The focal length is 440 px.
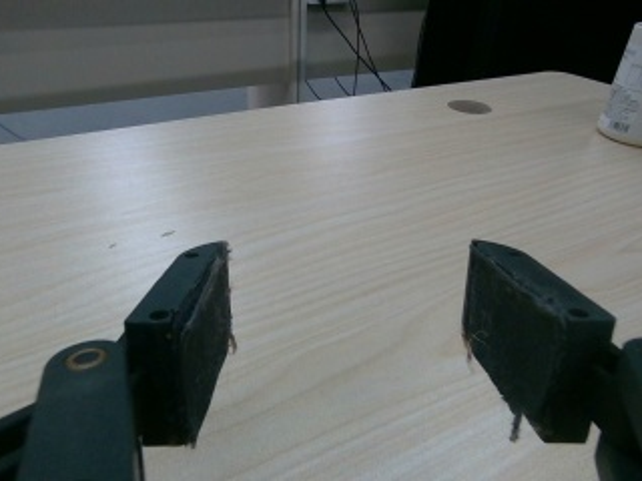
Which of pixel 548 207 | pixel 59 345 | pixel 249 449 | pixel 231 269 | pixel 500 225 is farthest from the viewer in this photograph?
pixel 548 207

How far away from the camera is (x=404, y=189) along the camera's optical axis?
31.7cm

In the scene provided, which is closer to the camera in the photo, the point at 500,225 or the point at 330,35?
the point at 500,225

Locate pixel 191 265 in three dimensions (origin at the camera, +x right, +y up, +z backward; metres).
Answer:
(-0.026, -0.005, -0.087)

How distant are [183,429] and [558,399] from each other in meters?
0.062

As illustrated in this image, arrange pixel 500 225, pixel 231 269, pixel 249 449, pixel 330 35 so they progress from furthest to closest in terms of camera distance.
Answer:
pixel 330 35 → pixel 500 225 → pixel 231 269 → pixel 249 449

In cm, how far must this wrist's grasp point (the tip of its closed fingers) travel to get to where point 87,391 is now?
7.0

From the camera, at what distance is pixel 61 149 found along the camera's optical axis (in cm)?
34.8

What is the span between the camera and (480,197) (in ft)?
1.029

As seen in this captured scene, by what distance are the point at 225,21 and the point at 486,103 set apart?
3.655 ft

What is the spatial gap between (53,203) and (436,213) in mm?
252

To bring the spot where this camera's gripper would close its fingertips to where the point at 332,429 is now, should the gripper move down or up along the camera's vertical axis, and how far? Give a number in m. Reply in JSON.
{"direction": "down", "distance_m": 0.064}

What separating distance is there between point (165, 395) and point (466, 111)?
0.478m

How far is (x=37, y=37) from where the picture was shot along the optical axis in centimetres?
114.1

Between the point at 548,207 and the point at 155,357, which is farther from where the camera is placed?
the point at 548,207

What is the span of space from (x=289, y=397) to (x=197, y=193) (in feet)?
0.574

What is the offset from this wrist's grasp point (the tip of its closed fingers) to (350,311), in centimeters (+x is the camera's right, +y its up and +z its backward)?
(0.5, -2.8, -10.0)

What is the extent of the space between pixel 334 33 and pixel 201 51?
47.0cm

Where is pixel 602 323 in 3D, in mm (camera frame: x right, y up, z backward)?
(43, -13, -67)

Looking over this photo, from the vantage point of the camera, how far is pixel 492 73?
1263 millimetres

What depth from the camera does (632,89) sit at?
387 mm

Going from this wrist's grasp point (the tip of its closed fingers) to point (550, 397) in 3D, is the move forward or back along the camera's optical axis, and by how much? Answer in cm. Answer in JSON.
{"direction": "back", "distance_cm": 4.1}

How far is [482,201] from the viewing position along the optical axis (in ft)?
1.011

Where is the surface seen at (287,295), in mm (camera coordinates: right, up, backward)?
(-17, -28, -219)

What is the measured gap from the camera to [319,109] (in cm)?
46.0

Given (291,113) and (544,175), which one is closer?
(544,175)

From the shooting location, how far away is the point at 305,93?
1.601 m
